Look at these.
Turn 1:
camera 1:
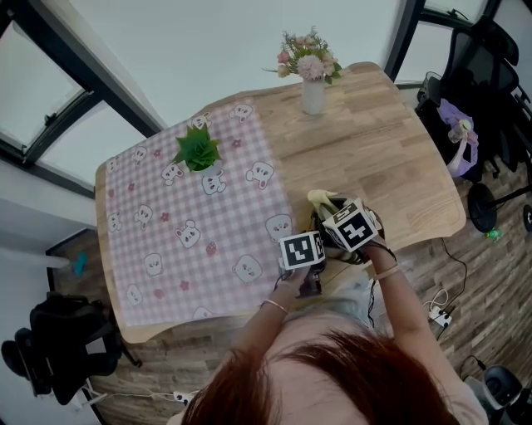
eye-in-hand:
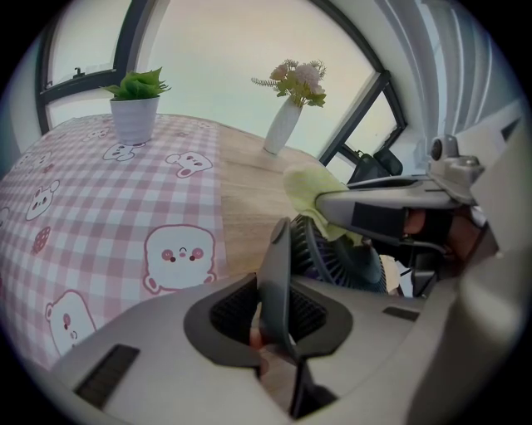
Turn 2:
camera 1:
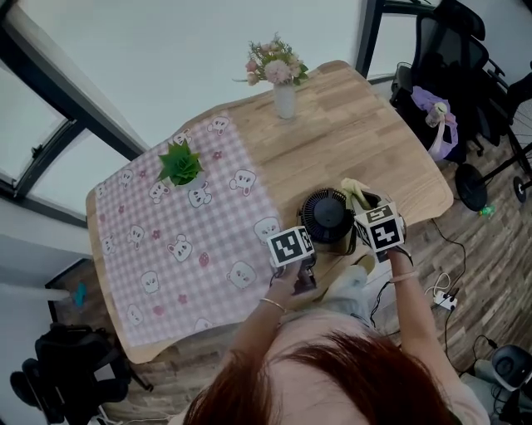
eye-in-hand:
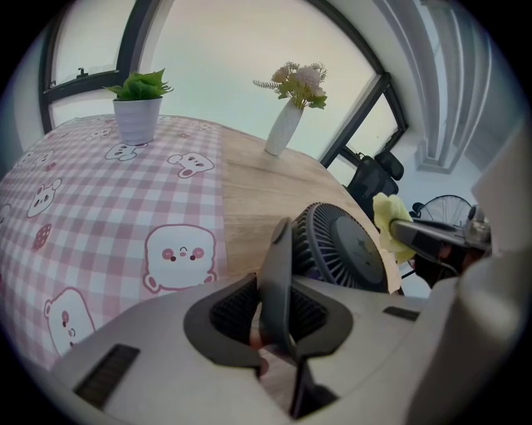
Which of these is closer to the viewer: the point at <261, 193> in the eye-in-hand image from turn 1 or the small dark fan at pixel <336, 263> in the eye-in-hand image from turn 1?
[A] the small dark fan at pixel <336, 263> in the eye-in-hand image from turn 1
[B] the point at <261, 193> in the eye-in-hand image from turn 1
A
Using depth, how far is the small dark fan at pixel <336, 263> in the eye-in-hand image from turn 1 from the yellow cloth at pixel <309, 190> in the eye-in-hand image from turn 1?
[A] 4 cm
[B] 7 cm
B
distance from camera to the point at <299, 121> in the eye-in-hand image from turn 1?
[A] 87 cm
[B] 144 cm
A
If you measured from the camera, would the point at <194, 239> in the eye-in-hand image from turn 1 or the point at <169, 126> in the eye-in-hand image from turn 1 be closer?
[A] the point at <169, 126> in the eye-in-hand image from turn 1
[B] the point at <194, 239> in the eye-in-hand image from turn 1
B
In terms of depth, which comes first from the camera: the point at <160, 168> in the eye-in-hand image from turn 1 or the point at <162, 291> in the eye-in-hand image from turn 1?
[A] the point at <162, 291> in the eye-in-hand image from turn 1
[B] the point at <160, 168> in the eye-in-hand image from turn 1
A
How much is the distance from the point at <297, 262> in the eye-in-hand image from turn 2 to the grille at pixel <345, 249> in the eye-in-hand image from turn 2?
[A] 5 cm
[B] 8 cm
A
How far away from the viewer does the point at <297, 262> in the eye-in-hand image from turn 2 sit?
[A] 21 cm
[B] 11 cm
B
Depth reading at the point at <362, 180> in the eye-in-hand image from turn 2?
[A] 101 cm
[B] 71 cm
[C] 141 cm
A
